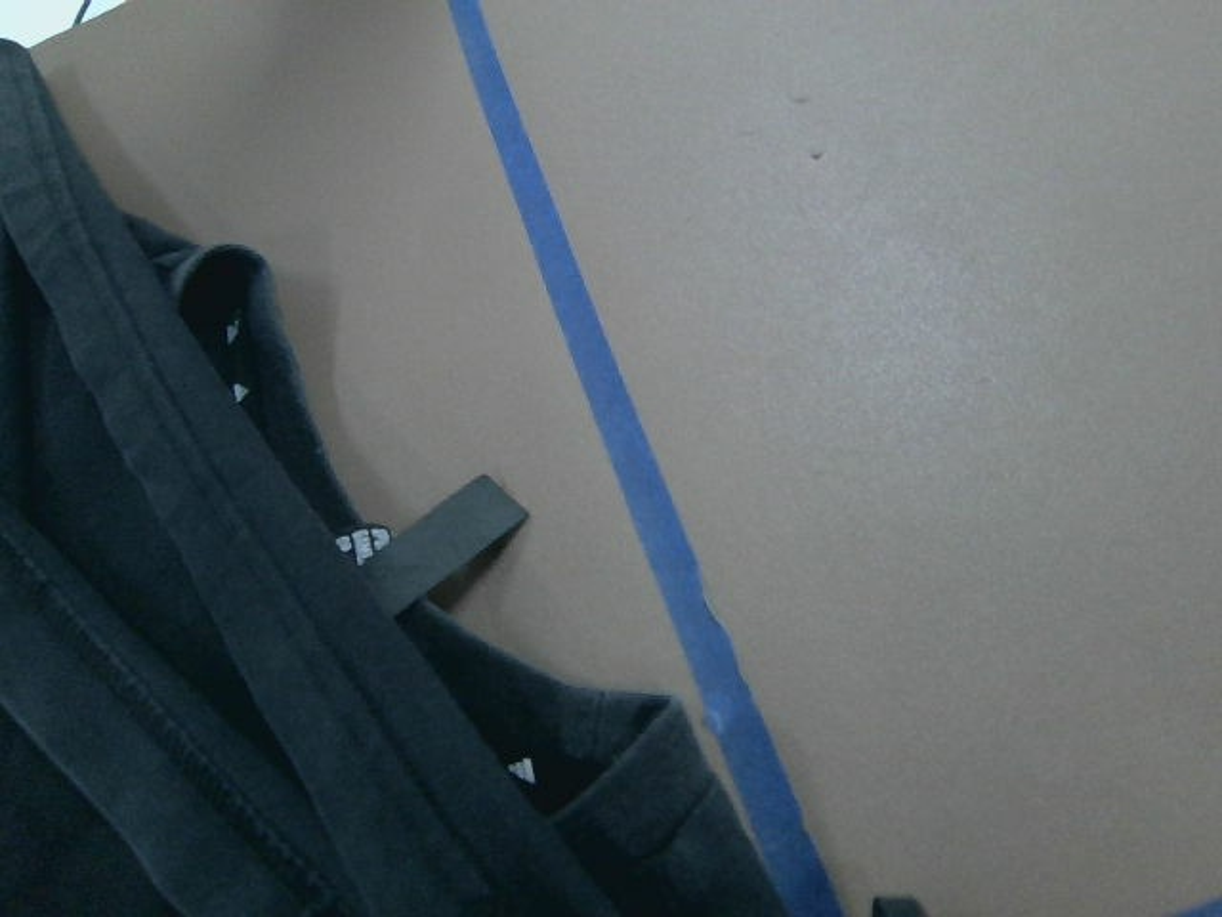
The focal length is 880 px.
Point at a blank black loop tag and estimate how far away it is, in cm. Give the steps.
Pixel: (449, 545)
Endpoints: (377, 588), (510, 495)
Size in pixels = sqrt((510 - 377)**2 + (588 - 495)**2) = 162 px
Real size ~ 3.7 cm
Distance = focal length * real size / size in pixels = 880 * 3.7 / 162 = 20.1 cm
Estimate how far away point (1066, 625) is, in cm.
16.9
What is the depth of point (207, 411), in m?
0.23
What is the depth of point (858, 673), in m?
0.17
